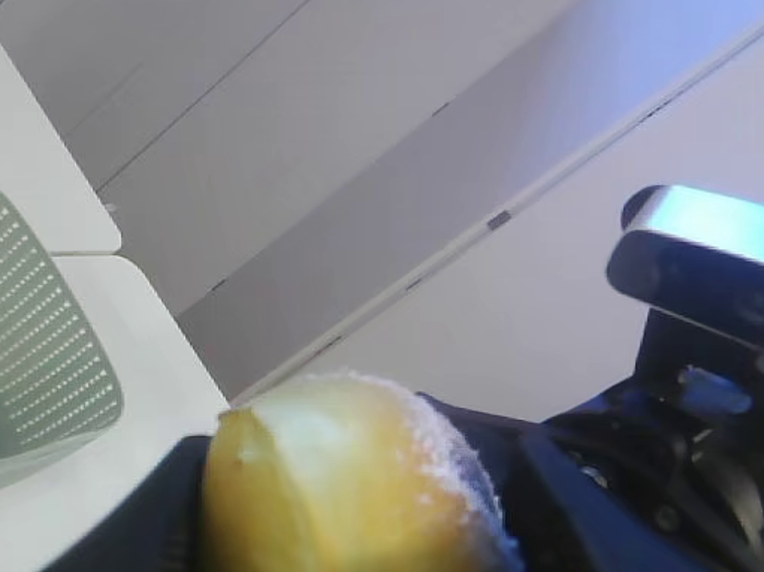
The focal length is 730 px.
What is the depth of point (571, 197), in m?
1.298
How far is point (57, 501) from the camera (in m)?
0.507
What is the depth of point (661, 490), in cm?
19.3
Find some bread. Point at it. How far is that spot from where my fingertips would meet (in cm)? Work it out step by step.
Where the fingertips would meet: pixel (363, 489), depth ≈ 12.0 cm
Bread: pixel (359, 559), depth ≈ 8.7 cm
Forward = object depth − fingertip depth = 8.7 − 12.0 = -3.3 cm
Right of the fingertips ≈ -0.1 cm
Down from the fingertips ≈ -0.1 cm
Distance = √(forward² + right² + down²) = √((-3.3)² + (-0.1)² + (-0.1)²) = 3.3 cm
